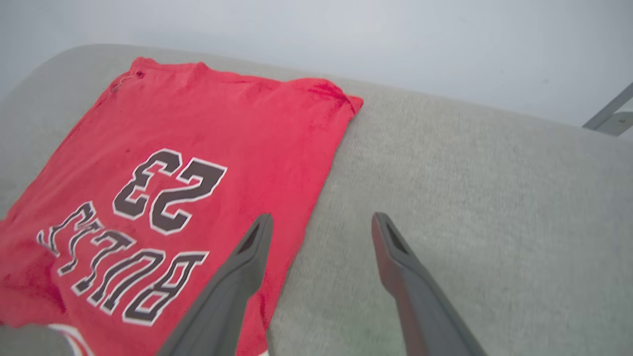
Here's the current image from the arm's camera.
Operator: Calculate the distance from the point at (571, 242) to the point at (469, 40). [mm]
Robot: 306 mm
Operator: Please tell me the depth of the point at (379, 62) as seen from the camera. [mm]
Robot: 434 mm
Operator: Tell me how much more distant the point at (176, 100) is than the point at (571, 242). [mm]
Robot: 121 mm
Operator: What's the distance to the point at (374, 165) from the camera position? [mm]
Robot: 247 mm
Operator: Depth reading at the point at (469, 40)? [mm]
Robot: 361 mm
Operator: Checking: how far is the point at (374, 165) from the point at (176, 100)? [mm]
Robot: 270 mm
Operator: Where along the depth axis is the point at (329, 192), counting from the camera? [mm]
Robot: 235 mm
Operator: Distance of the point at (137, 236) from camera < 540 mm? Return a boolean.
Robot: true
